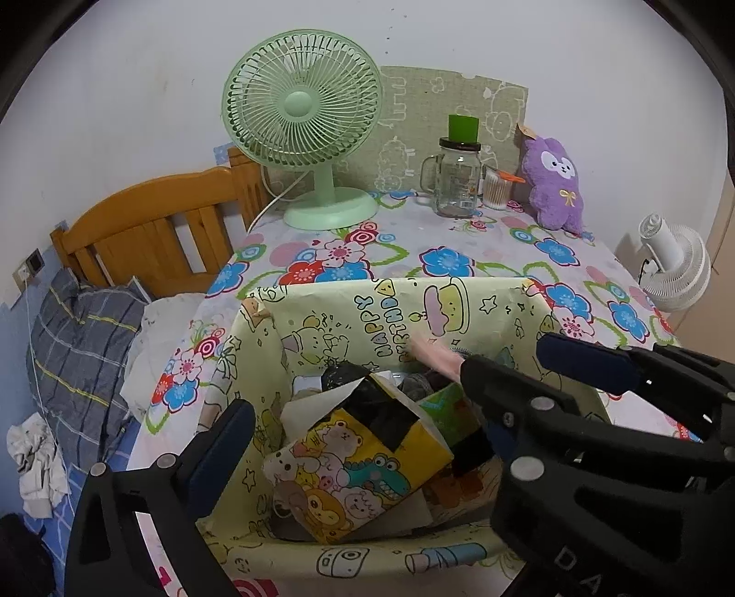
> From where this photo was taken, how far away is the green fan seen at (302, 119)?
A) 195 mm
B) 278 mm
B
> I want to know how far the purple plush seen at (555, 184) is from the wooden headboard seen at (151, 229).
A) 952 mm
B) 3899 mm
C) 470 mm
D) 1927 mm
A
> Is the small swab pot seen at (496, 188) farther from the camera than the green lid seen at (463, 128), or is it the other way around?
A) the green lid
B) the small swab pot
B
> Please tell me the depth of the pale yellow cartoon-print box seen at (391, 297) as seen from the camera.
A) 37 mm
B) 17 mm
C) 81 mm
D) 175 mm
D
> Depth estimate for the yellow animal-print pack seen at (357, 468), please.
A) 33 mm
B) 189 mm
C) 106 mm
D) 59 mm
C
